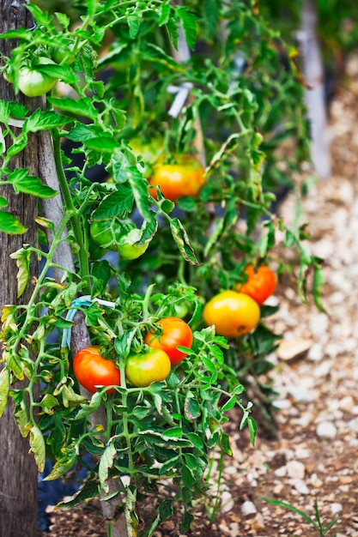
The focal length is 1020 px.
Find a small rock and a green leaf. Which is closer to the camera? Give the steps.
Small rock: at (293, 348), depth ≈ 197.7 cm
Green leaf: at (292, 509), depth ≈ 151.0 cm
Compare the depths: 151.0 < 197.7
Closer: green leaf
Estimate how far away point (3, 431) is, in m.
1.368
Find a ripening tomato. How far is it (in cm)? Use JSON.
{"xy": [178, 178], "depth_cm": 161.9}
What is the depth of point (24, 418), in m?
1.275
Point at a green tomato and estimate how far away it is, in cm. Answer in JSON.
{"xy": [148, 367], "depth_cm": 127.5}
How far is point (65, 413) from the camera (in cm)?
131.5
